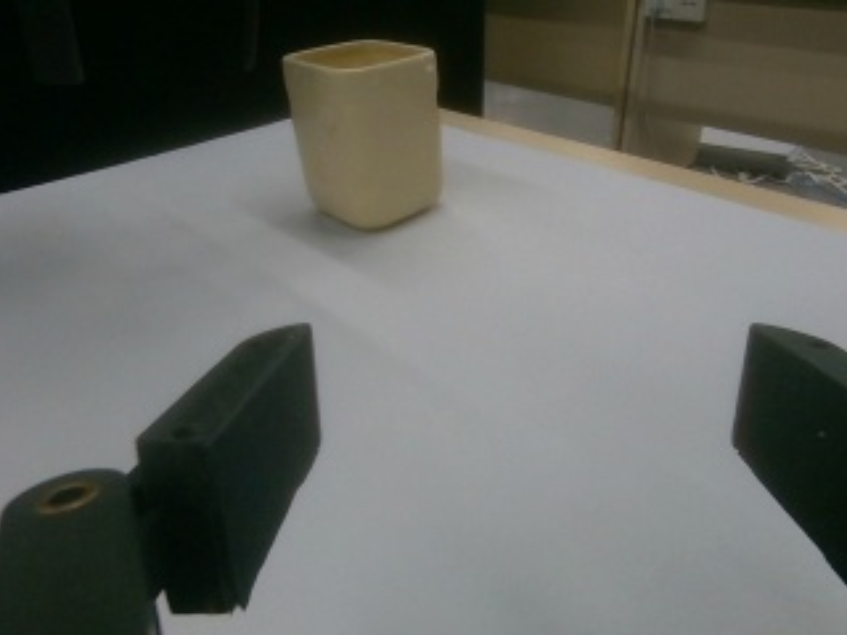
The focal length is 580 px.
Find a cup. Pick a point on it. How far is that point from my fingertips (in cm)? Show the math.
Where the fingertips would meet: at (517, 361), depth ≈ 11.2 cm
Cup: at (363, 128), depth ≈ 36.6 cm
Forward = object depth - fingertip depth = 36.6 - 11.2 = 25.4 cm
Right of the fingertips ≈ -7.8 cm
Down from the fingertips ≈ -13.0 cm
Total distance = √(forward² + right² + down²) = √(25.4² + (-7.8)² + (-13.0)²) = 29.6 cm
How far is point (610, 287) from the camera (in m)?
0.326
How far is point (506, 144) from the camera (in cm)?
52.5
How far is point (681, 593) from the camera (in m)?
0.182
